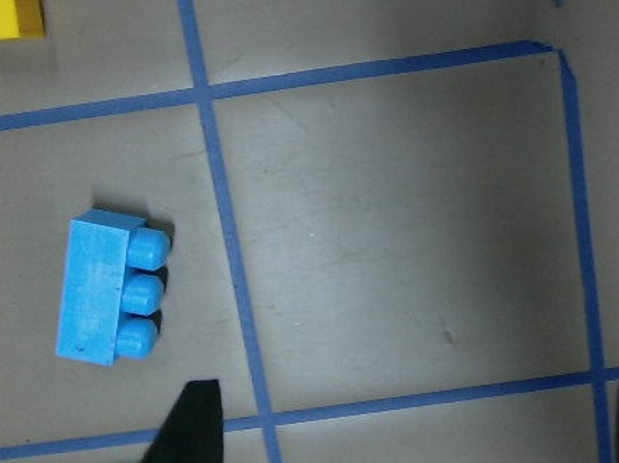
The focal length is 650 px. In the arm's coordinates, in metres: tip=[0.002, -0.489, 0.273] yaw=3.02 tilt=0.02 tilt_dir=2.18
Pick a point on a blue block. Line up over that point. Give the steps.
Blue block: at (109, 295)
Going straight down, the gripper lands at: (388, 188)
Error right in the image: about -0.182 m
Error up in the image: about -0.062 m
Image right, in the arm's axes = (cos(yaw), sin(yaw)) = (cos(3.02), sin(3.02)) = (-0.993, 0.121)
Image up, in the arm's axes = (-sin(yaw), cos(yaw)) = (-0.121, -0.993)
Move = error right * image right + error up * image up = -0.182 * (-0.993, 0.121) + (-0.062) * (-0.121, -0.993) = (0.188, 0.040) m
Target = tip + move = (0.002, -0.489) + (0.188, 0.040) = (0.190, -0.449) m
Distance to move = sqrt(0.188^2 + 0.040^2) = 0.192 m
Lined up before the move (within 0.02 m)? 0.192 >= 0.02, so no
